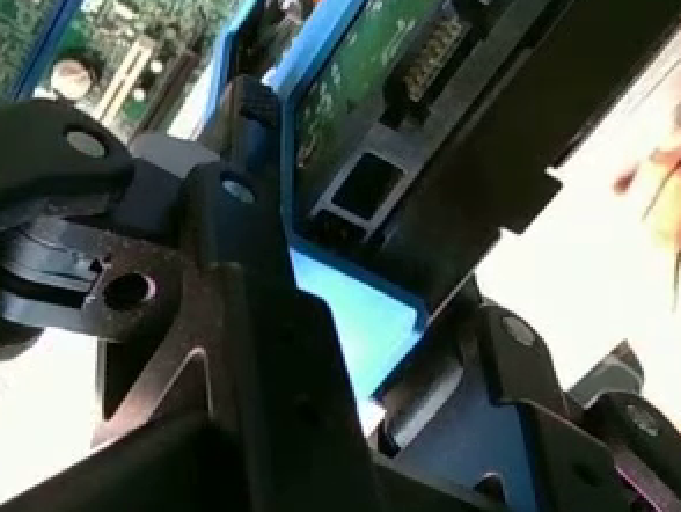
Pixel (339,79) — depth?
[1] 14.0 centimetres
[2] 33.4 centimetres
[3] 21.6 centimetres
[1]
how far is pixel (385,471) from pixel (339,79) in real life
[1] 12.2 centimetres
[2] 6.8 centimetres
[2]
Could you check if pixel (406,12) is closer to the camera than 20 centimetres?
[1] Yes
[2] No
[1]
